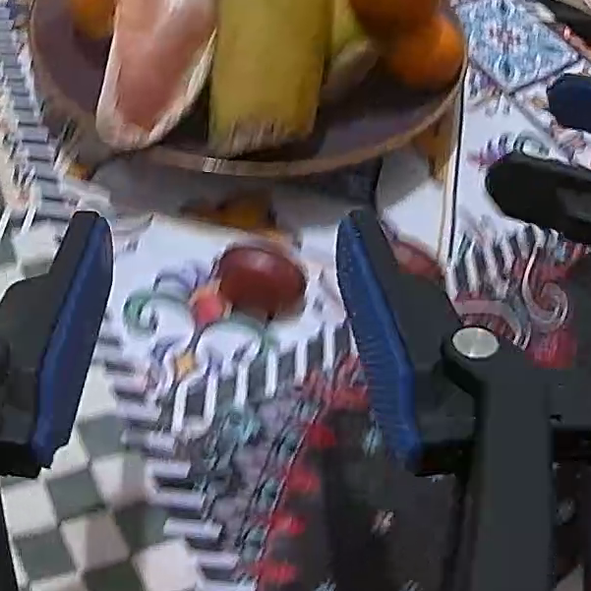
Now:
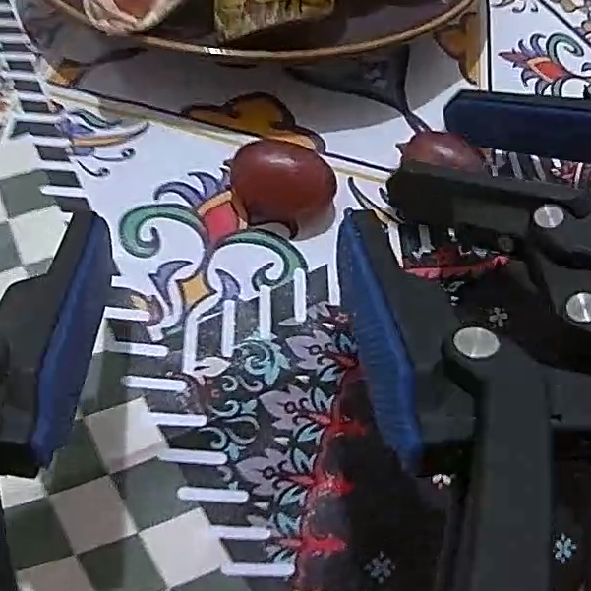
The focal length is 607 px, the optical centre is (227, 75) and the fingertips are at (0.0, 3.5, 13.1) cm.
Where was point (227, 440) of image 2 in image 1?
[205, 487]
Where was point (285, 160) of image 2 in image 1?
[263, 260]
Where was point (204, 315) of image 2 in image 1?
[191, 386]
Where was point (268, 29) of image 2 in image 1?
[253, 150]
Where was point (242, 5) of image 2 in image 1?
[232, 127]
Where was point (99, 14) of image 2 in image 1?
[111, 134]
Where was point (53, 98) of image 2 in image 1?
[69, 190]
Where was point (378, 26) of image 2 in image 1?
[354, 137]
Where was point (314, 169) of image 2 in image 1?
[287, 269]
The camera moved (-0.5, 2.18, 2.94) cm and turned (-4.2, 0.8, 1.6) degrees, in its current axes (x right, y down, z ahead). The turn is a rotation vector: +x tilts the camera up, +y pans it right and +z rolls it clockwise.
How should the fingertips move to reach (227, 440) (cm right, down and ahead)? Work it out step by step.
Match in image 1: (205, 487)
Lens distortion: too large to triangulate
Estimated depth ≈ 11.7 cm
Right of the camera ≈ 0.0 cm
Down from the camera ≈ 8.1 cm
From the fingertips = (right, down, depth) − fingertips = (0.0, 8.1, 11.7) − (0.0, 3.5, 13.1) = (0.0, 4.6, -1.4) cm
Between the fingers? no
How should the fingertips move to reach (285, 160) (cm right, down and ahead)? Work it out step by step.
Match in image 1: (263, 260)
Lens distortion: too large to triangulate
Estimated depth ≈ 15.5 cm
Right of the camera = (x − centre x) × depth ÷ focal length = (285 − 227) × 15.5 ÷ 607 = 1.5 cm
Down from the camera = (y − centre y) × depth ÷ focal length = (160 − 75) × 15.5 ÷ 607 = 2.2 cm
From the fingertips = (right, down, depth) − fingertips = (1.5, 2.2, 15.5) − (0.0, 3.5, 13.1) = (1.5, -1.3, 2.4) cm
Between the fingers? no
